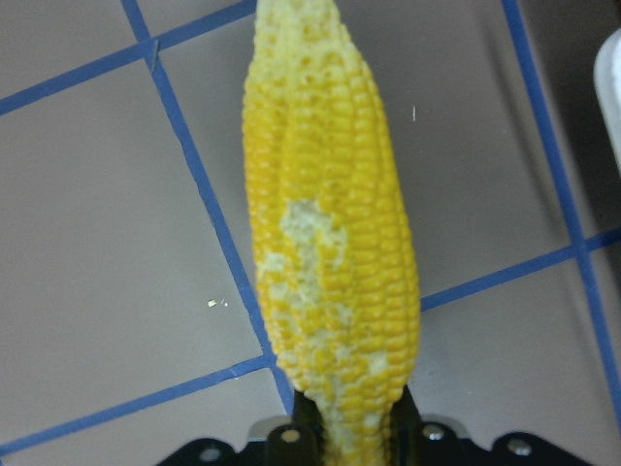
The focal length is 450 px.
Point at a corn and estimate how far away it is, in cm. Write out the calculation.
Position in the image: (337, 279)
Edge pixels: (253, 240), (407, 223)
Apparent span = sqrt((407 - 253)^2 + (240 - 223)^2) = 155 px
Physical span: about 4.2 cm
Depth = focal length * physical span / apparent span = 450 * 4.2 / 155 = 12.2 cm
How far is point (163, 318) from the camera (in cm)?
33.9
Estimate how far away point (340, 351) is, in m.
0.116
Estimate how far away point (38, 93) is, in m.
0.311
